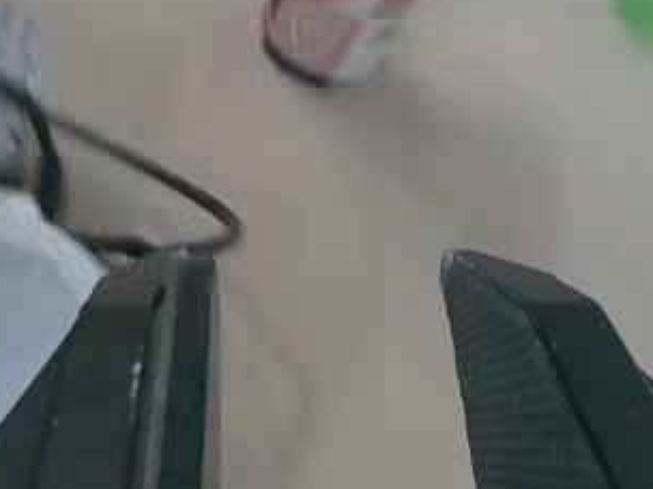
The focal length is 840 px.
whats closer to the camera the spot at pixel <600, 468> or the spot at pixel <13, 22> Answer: the spot at pixel <600, 468>
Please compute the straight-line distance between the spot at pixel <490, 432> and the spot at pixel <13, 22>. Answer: 0.259 metres
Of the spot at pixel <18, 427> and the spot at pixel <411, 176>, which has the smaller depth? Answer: the spot at pixel <18, 427>
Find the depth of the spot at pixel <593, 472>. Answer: 0.067 metres
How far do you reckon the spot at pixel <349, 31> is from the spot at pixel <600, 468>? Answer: 0.344 metres
